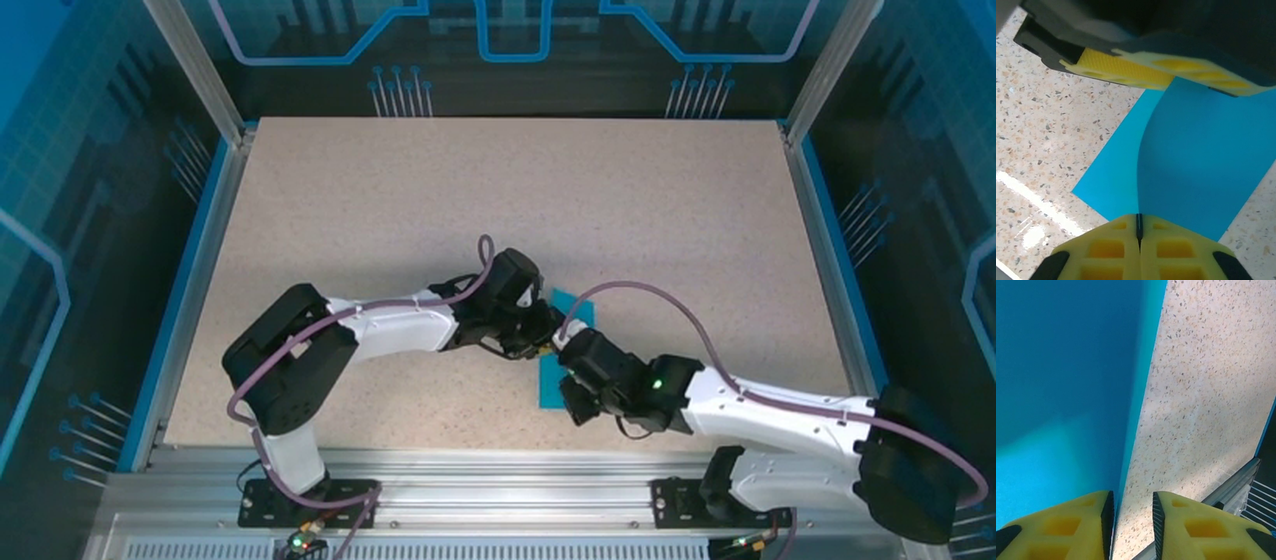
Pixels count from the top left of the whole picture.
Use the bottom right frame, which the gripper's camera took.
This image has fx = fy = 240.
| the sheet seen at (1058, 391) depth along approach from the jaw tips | 3.9cm. |
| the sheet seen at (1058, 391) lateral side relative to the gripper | Left. |
